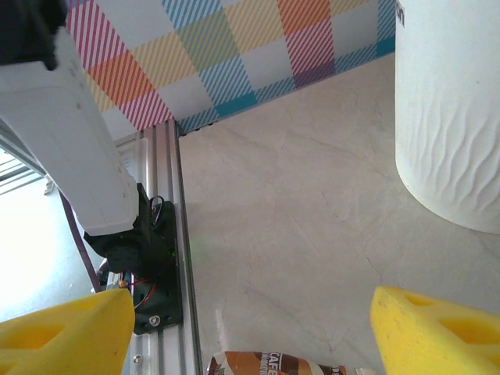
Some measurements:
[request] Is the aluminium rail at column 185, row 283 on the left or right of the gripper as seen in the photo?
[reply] Left, no doubt.
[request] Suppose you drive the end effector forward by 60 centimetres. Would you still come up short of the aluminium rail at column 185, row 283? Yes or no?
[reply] no
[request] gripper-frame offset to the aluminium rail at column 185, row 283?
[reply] Shift 8.8 centimetres left, 23.5 centimetres down and 25.7 centimetres forward.
